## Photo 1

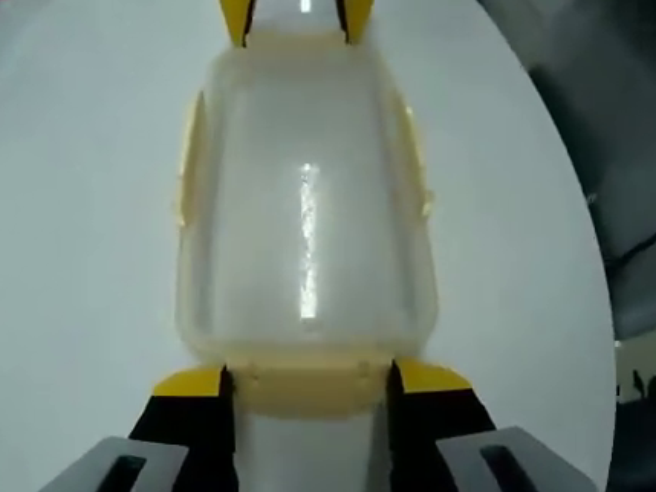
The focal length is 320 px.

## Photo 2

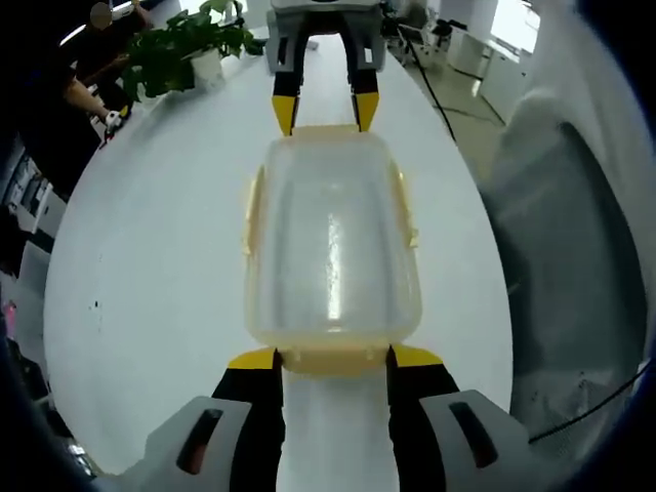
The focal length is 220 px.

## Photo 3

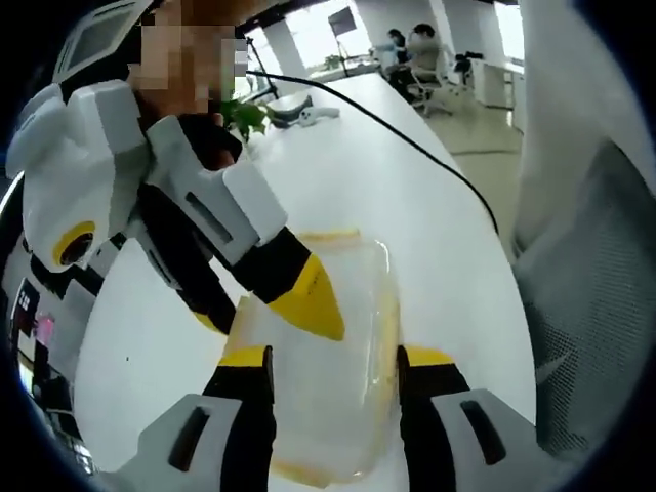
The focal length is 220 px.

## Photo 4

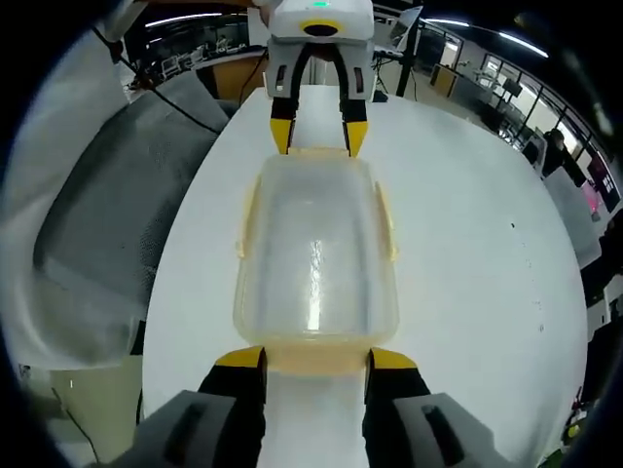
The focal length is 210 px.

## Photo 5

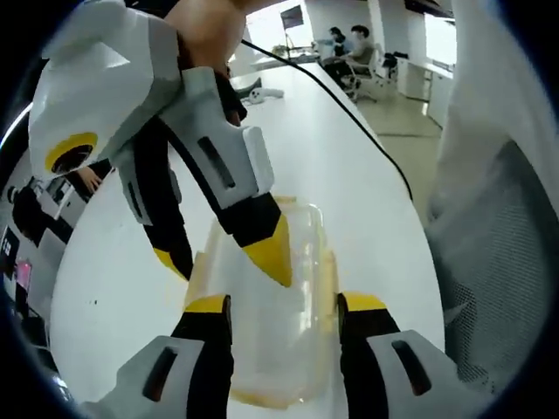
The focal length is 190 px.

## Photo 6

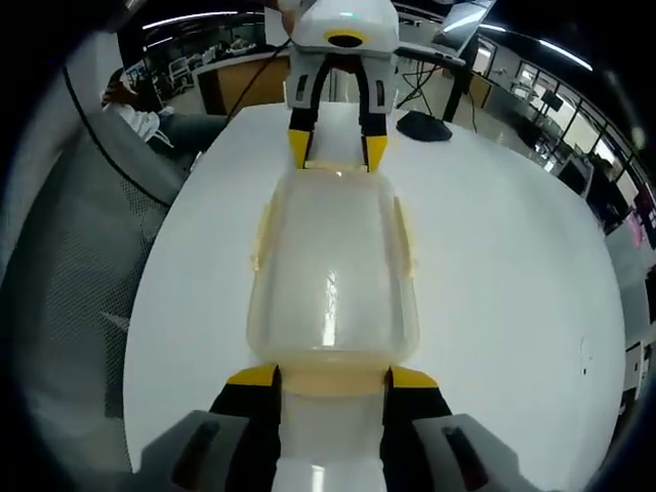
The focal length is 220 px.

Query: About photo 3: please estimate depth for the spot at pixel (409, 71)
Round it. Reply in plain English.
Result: Close to 217 cm.
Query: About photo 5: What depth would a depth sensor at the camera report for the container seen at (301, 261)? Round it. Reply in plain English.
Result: 21 cm from the camera.
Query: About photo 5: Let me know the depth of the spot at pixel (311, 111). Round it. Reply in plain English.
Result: Its depth is about 47 cm.
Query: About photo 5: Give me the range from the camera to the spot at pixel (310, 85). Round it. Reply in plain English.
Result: Around 67 cm.
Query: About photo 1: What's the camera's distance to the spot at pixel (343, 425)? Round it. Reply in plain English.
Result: Roughly 13 cm.
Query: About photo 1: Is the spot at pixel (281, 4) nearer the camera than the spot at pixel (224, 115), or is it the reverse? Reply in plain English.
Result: The spot at pixel (224, 115) sits closer.
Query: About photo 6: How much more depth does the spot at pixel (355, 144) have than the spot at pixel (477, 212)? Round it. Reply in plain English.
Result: by 5 cm
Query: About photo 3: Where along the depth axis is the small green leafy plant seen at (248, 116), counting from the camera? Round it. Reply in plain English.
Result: About 48 cm.
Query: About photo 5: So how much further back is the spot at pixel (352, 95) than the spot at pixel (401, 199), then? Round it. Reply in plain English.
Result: Estimated 218 cm.
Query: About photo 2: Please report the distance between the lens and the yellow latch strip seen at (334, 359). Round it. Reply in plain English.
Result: I'd estimate 11 cm.
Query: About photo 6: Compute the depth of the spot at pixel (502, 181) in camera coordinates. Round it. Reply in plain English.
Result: Close to 26 cm.
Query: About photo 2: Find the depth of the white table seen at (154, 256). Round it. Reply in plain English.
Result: That's 21 cm.
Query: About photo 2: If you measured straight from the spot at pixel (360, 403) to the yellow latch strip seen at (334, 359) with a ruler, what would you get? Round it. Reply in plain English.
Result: Estimated: 9 cm.
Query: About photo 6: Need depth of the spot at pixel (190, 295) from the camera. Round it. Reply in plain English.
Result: Approximately 16 cm.
